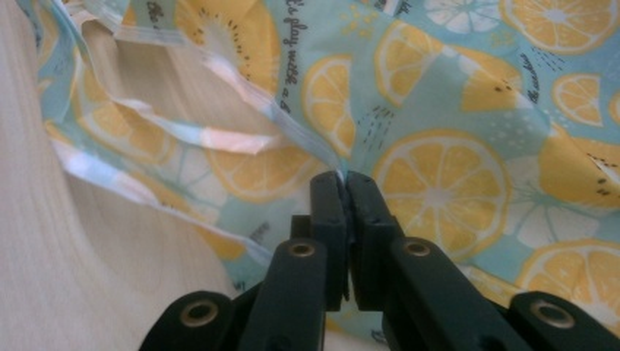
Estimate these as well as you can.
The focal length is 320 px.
Query: Now determine: the surface at (353, 183) or the surface at (369, 293), which is farther from the camera?
(a) the surface at (369, 293)
(b) the surface at (353, 183)
Result: b
Query: How far does the camera sit from the surface at (303, 268)?
(a) 190 millimetres
(b) 110 millimetres
(c) 64 millimetres
(d) 329 millimetres
Result: c
Query: Please tell me the depth of the surface at (383, 244) as seen from the camera.
(a) 151 millimetres
(b) 77 millimetres
Result: b
Query: Is the surface at (240, 309) out past 100 millimetres from the camera?
(a) Yes
(b) No
Result: b
Query: What depth would a depth sensor at the camera report for the surface at (375, 242)?
(a) 351 millimetres
(b) 212 millimetres
(c) 77 millimetres
(d) 128 millimetres
Result: c
